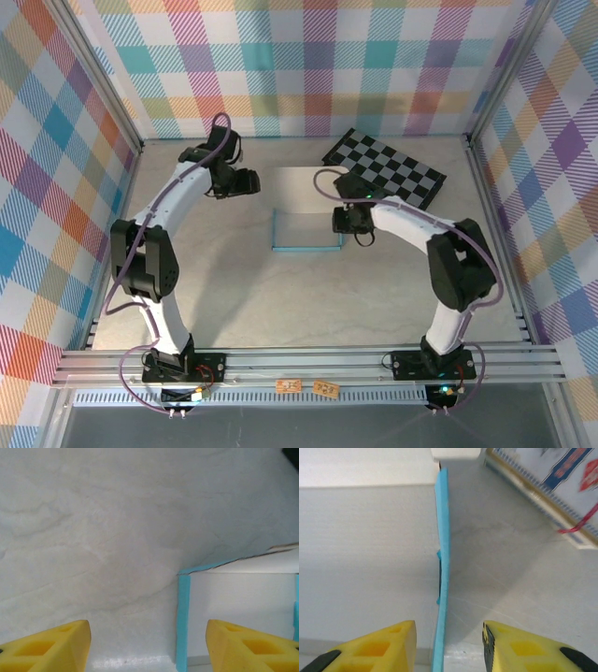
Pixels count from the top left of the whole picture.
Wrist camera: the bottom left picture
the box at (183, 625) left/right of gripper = Right
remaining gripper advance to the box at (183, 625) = 4.4 inches
